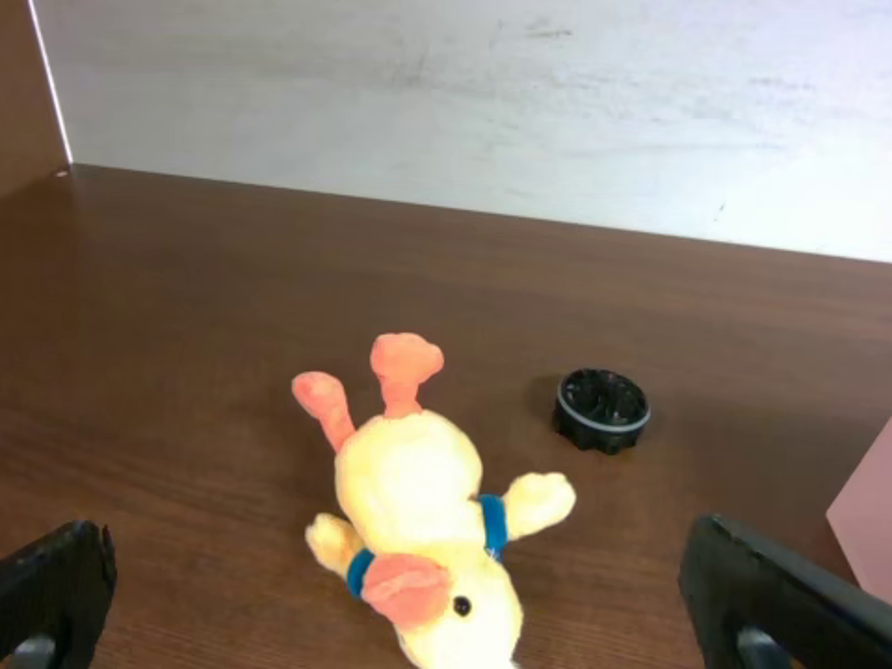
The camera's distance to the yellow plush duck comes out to 0.23 meters.
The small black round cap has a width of 0.05 meters.
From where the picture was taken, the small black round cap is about 0.35 meters away.
